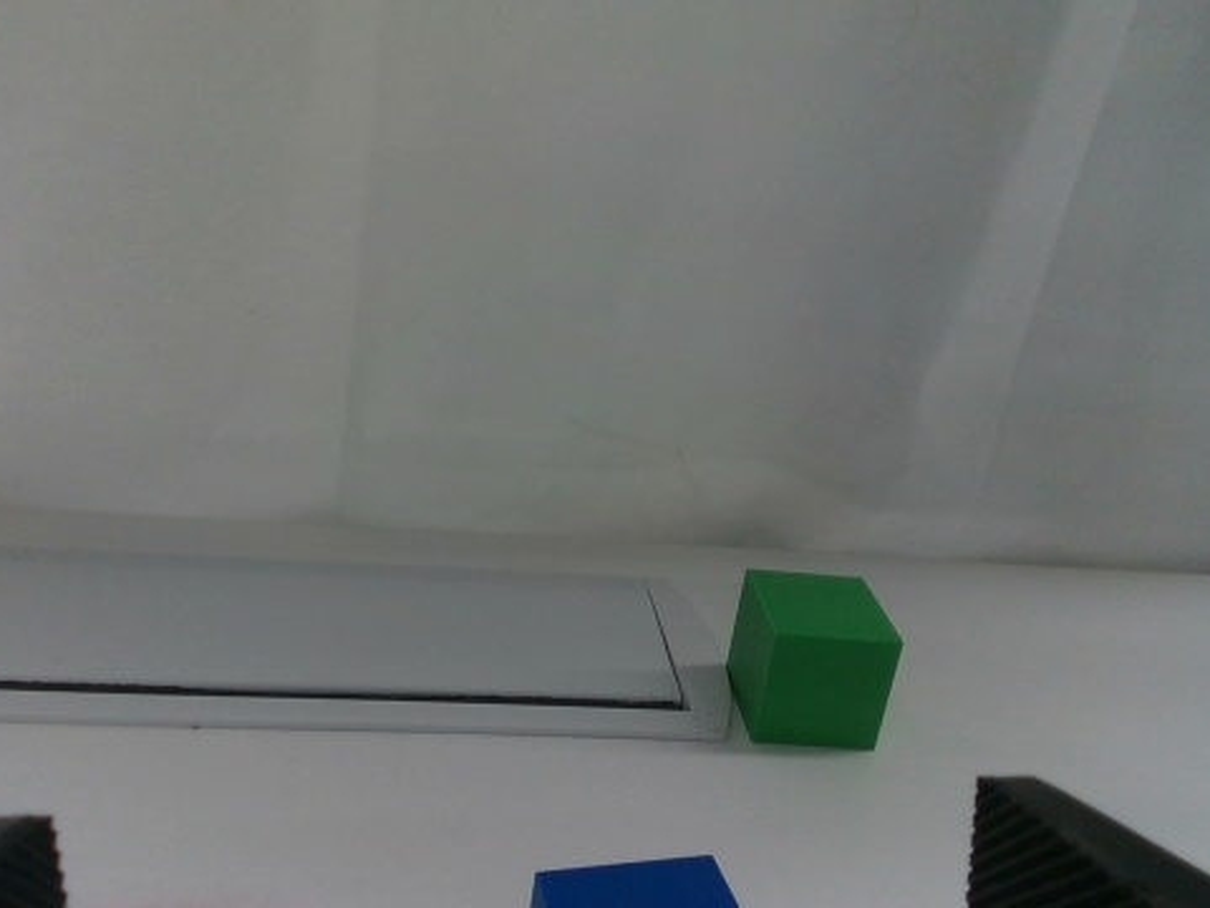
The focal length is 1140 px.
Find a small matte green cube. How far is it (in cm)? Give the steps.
Pixel: (818, 644)
Edges: (807, 743), (821, 575)
Size in pixels = √((821 − 807)² + (743 − 575)²) = 169 px
Actual size ≈ 6.6 cm
Distance = focal length × actual size / size in pixels = 1140 × 6.6 / 169 = 44.5 cm
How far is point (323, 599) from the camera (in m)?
0.496
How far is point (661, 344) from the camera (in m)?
0.553
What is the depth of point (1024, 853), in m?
0.104
